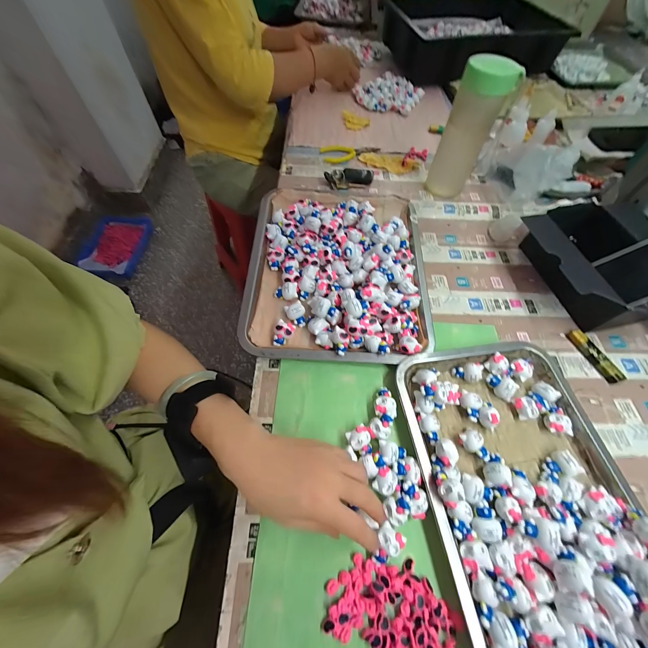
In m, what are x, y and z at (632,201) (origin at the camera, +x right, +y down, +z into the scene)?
(0.512, -0.203, 0.467)

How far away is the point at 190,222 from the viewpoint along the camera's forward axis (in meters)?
1.657

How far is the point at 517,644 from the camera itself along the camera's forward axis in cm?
23.1

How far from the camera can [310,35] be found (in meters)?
0.787

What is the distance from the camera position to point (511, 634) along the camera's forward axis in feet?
0.768

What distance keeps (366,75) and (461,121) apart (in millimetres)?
539

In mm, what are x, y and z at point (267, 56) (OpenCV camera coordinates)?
(-117, -559, 588)

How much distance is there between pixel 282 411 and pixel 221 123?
2.548ft

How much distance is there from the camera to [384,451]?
29.8cm

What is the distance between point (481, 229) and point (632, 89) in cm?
63.8

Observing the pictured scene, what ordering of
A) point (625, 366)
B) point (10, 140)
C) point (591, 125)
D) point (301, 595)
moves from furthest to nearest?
point (10, 140), point (591, 125), point (625, 366), point (301, 595)

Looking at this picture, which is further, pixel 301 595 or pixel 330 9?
pixel 330 9

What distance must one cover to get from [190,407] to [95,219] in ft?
5.752

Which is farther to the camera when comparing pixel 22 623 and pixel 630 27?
pixel 630 27

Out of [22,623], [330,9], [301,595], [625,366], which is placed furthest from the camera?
[330,9]

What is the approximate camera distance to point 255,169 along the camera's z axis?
82.3cm

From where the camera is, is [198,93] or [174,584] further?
[198,93]

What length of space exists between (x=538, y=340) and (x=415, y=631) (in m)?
0.368

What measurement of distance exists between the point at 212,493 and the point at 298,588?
0.690ft

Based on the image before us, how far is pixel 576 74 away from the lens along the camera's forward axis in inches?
32.32

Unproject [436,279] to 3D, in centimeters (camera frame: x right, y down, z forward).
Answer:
(18.1, -7.2, 45.3)

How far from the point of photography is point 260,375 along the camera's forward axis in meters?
0.358

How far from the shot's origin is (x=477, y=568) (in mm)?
256
